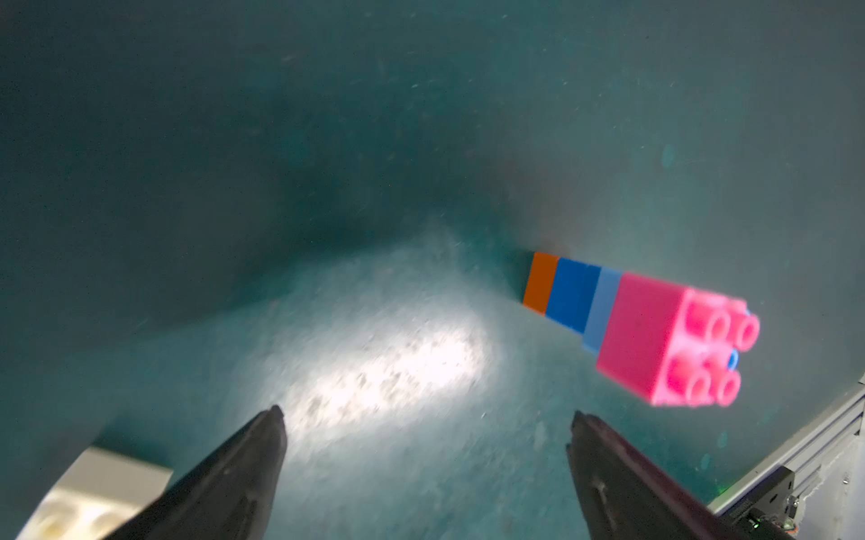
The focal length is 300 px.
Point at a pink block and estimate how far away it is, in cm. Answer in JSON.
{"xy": [677, 329], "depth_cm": 8.4}
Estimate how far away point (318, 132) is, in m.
0.127
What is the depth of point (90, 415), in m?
0.116
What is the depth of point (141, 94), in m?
0.106
